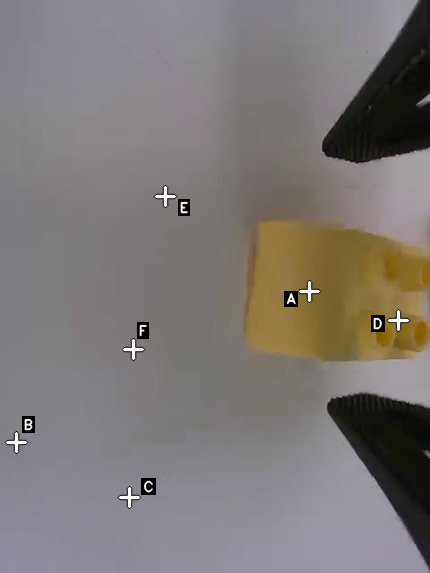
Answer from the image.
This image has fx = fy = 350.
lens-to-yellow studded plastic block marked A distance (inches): 3.2
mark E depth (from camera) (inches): 3.2
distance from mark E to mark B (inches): 2.3
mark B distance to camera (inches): 2.6
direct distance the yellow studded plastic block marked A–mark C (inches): 2.4
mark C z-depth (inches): 3.1
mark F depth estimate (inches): 3.1
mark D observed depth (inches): 3.5
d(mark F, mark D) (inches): 2.6
